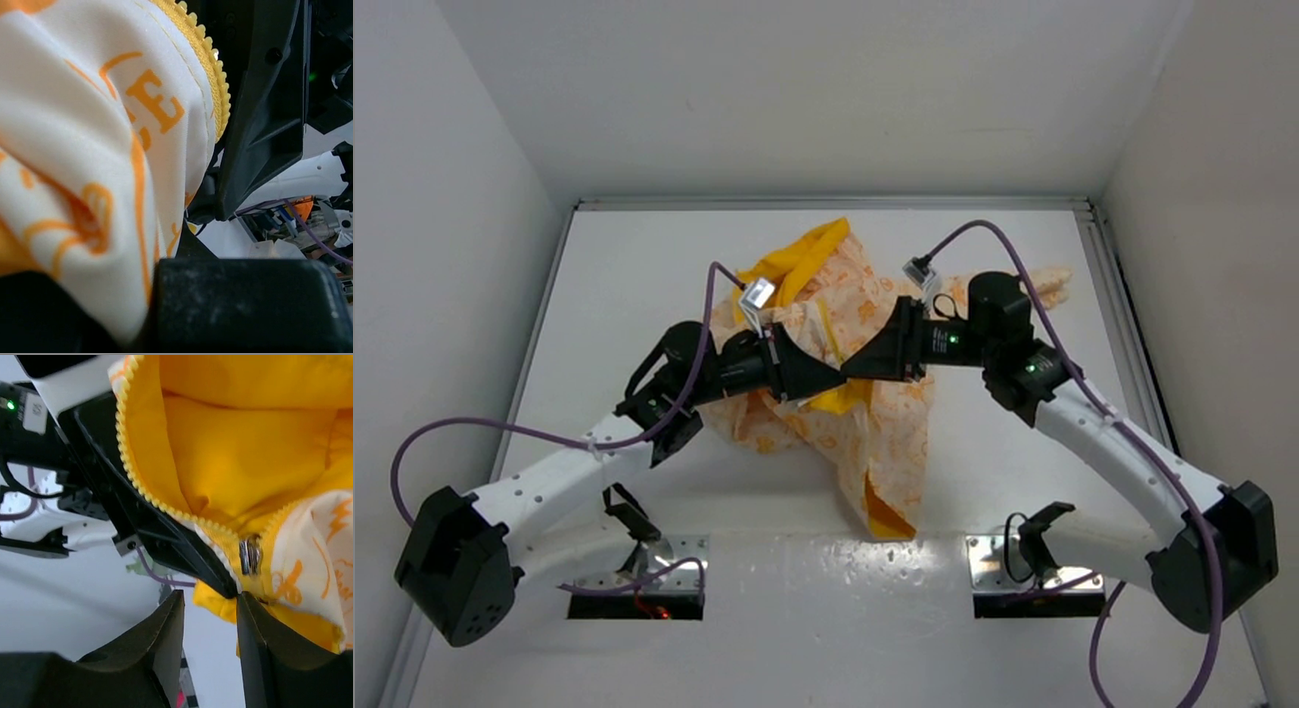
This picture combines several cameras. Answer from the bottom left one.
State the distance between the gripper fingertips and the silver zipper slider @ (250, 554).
28 mm.
